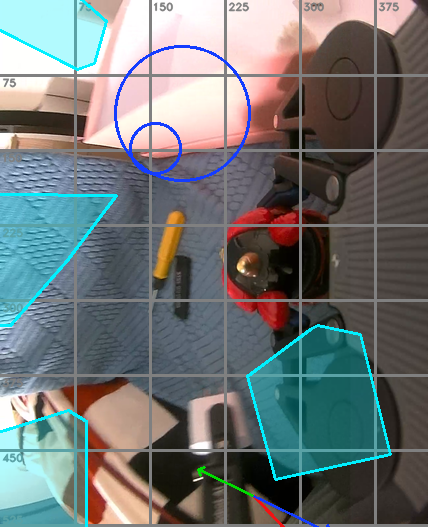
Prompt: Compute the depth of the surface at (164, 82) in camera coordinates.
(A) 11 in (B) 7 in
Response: (A) 11 in

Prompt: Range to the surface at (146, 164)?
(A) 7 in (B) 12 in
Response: (B) 12 in

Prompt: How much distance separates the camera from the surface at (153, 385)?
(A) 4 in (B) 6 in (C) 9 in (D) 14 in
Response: (D) 14 in

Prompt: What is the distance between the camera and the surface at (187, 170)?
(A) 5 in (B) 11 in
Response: (B) 11 in

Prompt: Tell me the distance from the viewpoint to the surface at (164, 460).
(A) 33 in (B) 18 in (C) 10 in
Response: (C) 10 in

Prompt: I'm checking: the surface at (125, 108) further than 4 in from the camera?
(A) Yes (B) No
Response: (A) Yes

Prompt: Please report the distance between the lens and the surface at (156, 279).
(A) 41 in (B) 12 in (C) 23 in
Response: (B) 12 in

